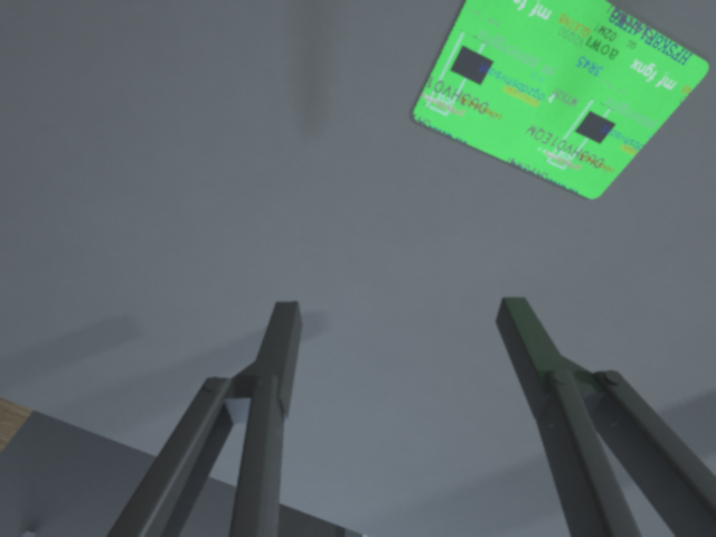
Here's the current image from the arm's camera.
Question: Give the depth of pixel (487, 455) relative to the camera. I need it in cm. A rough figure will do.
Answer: Estimated at 28 centimeters.

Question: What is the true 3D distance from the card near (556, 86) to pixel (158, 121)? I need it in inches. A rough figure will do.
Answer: Best guess: 6 inches.

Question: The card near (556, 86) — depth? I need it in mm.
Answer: The camera is 130 millimeters from the card near (556, 86).

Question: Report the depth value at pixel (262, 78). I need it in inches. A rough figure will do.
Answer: Somewhere near 5 inches.

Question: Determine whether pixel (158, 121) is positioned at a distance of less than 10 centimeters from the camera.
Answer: nope

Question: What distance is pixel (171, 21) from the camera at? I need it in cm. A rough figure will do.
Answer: 12 centimeters from the camera.

